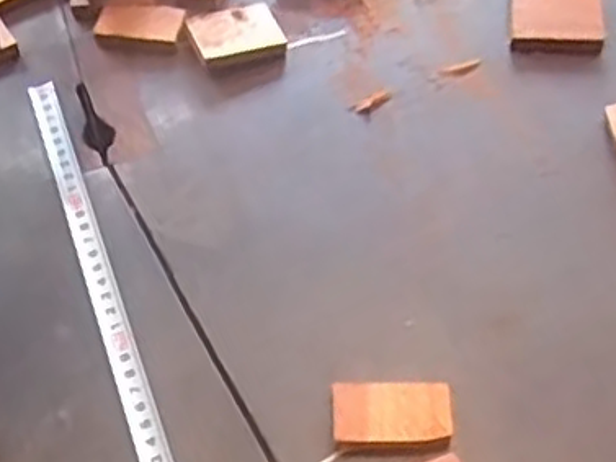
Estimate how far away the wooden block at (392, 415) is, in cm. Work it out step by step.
Edge pixels: (331, 416), (453, 414)
True span ≈ 5.7 cm
Span in the image = √((453 - 331)² + (416 - 414)²) = 122 px
Focal length ≈ 930 px
Distance from the camera = focal length × true span / span in the image = 930 × 5.7 / 122 = 43.5 cm
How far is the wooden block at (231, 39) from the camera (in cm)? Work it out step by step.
Edge pixels: (192, 46), (279, 25)
True span ≈ 5.6 cm
Span in the image = √((279 - 192)² + (46 - 25)²) = 89 px
Distance from the camera = focal length × true span / span in the image = 930 × 5.6 / 89 = 58.5 cm
